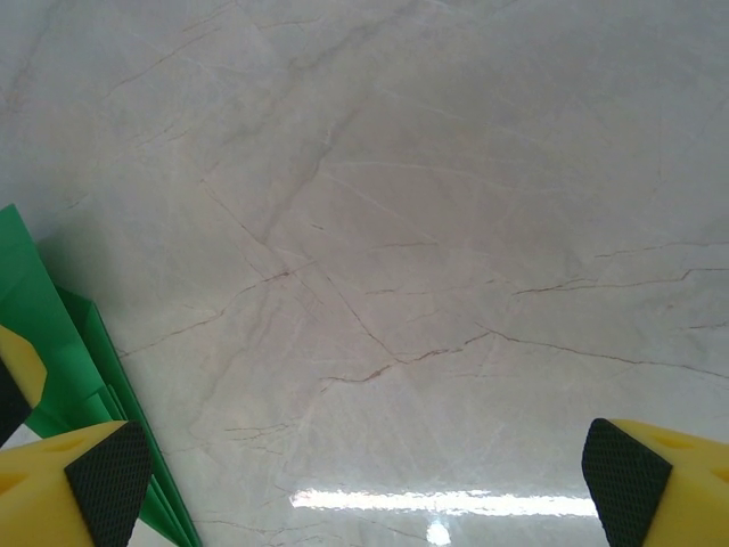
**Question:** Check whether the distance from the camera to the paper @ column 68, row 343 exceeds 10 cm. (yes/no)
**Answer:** yes

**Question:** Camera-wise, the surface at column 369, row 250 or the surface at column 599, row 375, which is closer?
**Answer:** the surface at column 599, row 375

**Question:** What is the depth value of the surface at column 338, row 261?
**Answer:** 17.5 cm

